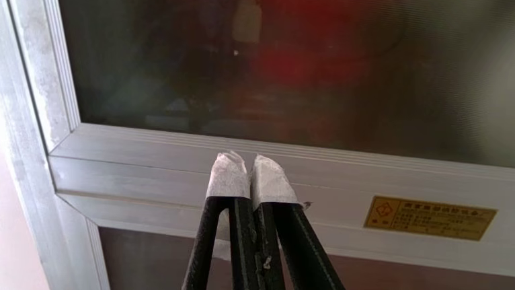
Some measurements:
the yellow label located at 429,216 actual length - 3.5 in
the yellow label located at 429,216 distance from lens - 12.7 in
